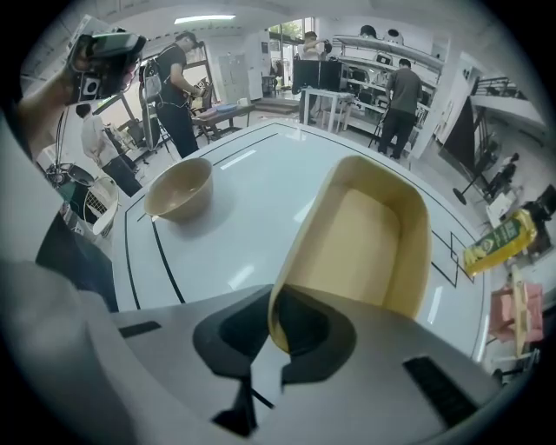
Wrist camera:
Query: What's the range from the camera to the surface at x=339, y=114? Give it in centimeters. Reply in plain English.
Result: Relative to the camera, the surface at x=339, y=114 sits at a depth of 178.1 cm.
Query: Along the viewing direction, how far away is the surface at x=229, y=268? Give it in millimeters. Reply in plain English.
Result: Seen from the camera, the surface at x=229, y=268 lies at a depth of 141 mm.
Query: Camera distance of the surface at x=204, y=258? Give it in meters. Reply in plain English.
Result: The estimated depth of the surface at x=204, y=258 from the camera is 0.147 m.
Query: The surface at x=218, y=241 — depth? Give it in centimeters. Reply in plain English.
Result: The surface at x=218, y=241 has a depth from the camera of 16.0 cm.
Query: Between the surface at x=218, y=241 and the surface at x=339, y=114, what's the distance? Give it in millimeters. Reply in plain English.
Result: As the crow flies, the surface at x=218, y=241 to the surface at x=339, y=114 is 2718 mm.
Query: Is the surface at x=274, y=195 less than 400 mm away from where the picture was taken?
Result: yes
